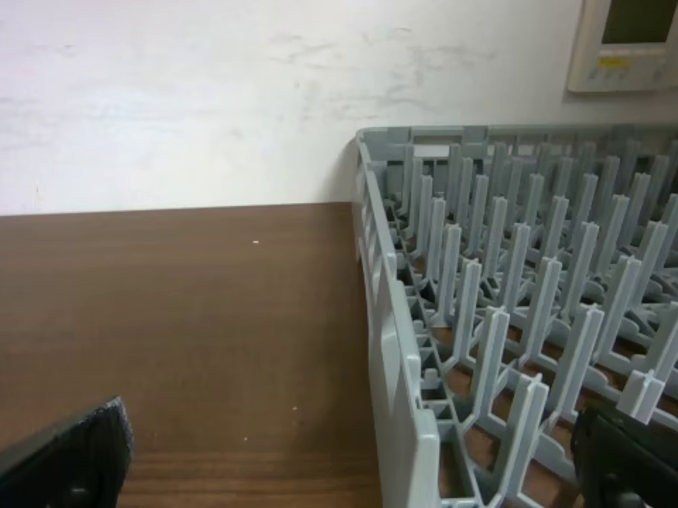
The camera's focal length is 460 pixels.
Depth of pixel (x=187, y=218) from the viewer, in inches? 23.2
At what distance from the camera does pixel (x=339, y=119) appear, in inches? 22.4
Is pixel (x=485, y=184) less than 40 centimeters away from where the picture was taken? no
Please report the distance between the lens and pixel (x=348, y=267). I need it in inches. 18.8
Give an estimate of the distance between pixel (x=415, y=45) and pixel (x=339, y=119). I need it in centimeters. 12.3
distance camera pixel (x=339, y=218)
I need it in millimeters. 582
